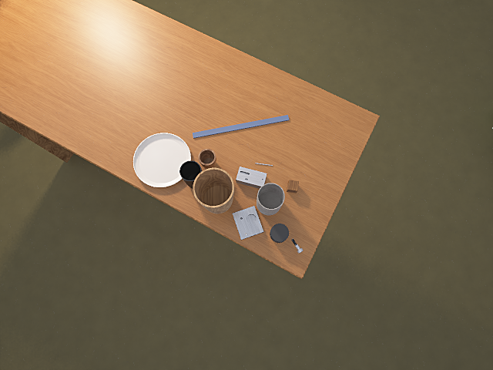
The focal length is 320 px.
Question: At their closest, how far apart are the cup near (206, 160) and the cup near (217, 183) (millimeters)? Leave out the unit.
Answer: 37

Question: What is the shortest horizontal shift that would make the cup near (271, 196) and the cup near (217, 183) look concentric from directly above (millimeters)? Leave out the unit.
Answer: 134

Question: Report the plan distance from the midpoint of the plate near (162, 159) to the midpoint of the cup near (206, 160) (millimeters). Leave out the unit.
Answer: 126

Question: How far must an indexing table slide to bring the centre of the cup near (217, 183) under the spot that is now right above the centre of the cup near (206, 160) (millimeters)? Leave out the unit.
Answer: 103

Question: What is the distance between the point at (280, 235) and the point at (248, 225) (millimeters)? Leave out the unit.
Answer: 87

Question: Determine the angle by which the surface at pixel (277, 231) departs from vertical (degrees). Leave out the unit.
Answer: 90

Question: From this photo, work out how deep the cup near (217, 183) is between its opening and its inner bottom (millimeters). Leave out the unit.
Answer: 117

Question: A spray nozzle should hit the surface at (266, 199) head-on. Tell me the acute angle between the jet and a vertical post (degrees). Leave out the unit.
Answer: 0

